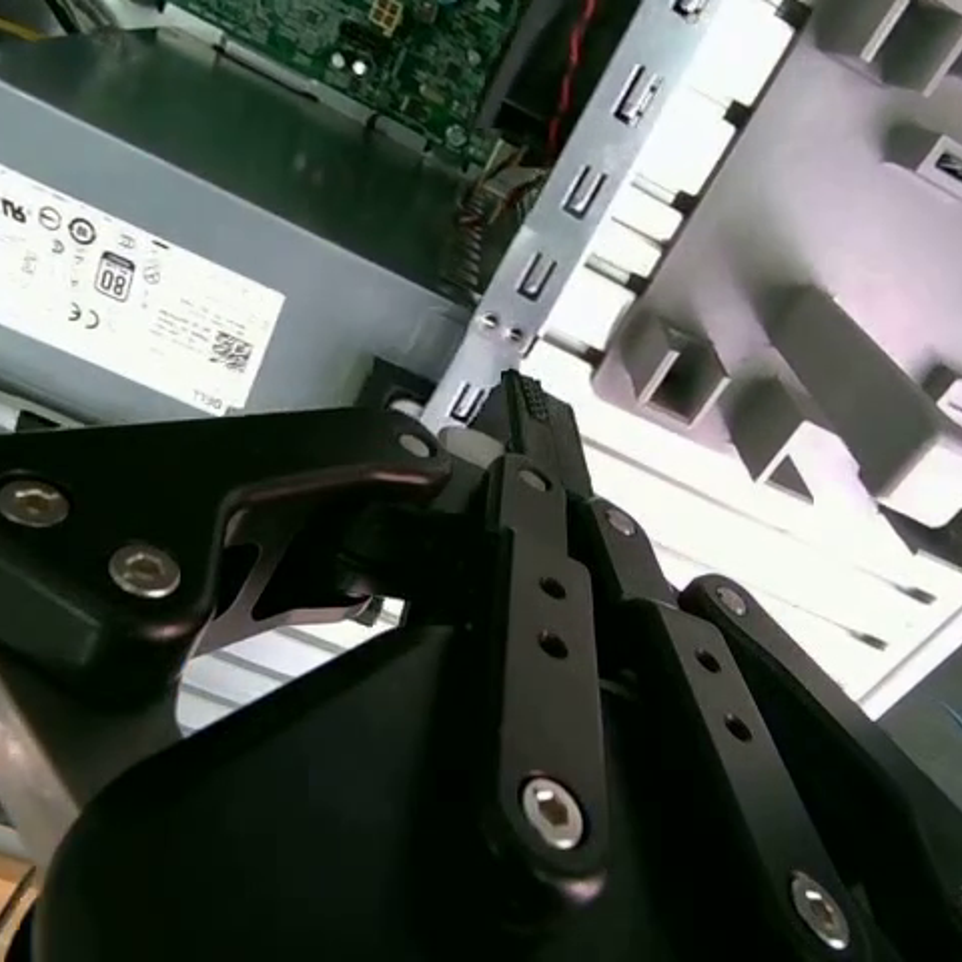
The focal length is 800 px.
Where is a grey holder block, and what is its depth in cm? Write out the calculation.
Position in the image: (920, 461)
Edge pixels: (843, 440), (905, 375)
Span in pixels = sqrt((905 - 843)^2 + (440 - 375)^2) = 90 px
True span ≈ 2.9 cm
Depth = focal length * true span / span in pixels = 800 * 2.9 / 90 = 25.8 cm
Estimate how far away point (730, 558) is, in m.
0.438
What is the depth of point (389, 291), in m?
0.205
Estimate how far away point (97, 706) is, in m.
0.074
